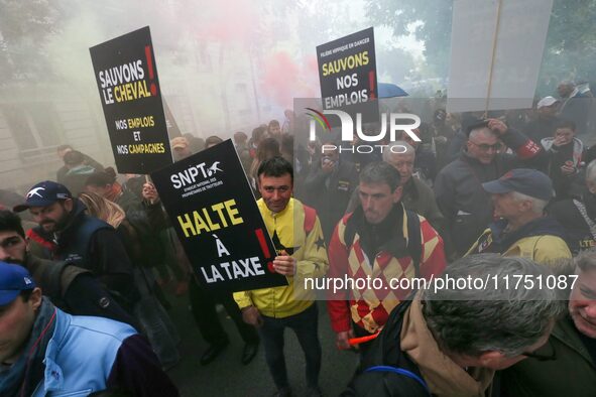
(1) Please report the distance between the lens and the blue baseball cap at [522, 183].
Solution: Relative to the camera, the blue baseball cap at [522, 183] sits at a depth of 123 centimetres.
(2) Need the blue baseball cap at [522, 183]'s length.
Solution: The estimated length of the blue baseball cap at [522, 183] is 23 centimetres.
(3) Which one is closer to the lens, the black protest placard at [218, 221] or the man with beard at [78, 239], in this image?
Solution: Of the man with beard at [78, 239] and the black protest placard at [218, 221], the one nearer the lens is the black protest placard.
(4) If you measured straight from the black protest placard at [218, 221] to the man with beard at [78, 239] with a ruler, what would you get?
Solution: distance from the black protest placard at [218, 221] to the man with beard at [78, 239] is roughly 111 centimetres
